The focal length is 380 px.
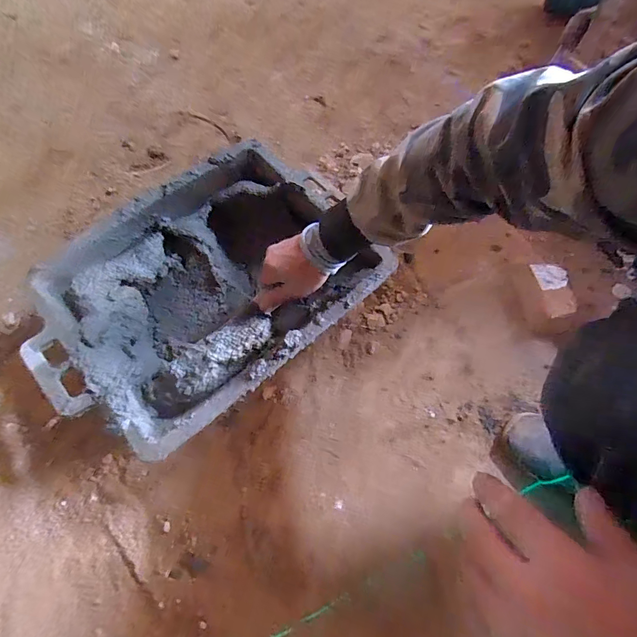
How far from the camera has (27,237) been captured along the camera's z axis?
0.71 meters

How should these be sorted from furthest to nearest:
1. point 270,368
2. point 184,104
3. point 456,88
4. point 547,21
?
point 547,21
point 456,88
point 184,104
point 270,368

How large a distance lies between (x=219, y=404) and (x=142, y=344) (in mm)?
219

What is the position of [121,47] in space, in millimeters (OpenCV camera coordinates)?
(-484, -666, 939)

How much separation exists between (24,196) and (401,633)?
973mm

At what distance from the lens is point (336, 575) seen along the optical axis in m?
0.51

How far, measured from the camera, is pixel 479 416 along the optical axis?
604 millimetres

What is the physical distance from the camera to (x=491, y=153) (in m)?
0.32

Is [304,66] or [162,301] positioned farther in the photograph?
[304,66]

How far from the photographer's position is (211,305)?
62.1 centimetres

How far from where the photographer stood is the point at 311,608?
49.2cm

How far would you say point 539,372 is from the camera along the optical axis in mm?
633

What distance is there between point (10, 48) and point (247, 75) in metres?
0.59

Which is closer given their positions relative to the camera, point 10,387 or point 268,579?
point 268,579

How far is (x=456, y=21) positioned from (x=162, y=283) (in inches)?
49.38

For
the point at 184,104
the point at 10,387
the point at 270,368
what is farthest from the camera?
the point at 184,104

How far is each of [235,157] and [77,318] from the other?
1.148ft

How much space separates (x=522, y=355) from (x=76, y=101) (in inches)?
43.11

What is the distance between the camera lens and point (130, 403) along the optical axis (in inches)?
17.79

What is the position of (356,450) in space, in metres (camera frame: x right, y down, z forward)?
(0.057, 0.198, 0.573)

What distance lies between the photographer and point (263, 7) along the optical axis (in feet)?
3.47

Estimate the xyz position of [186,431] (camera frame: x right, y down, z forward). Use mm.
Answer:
(-152, 131, 443)

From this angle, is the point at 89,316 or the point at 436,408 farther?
the point at 436,408
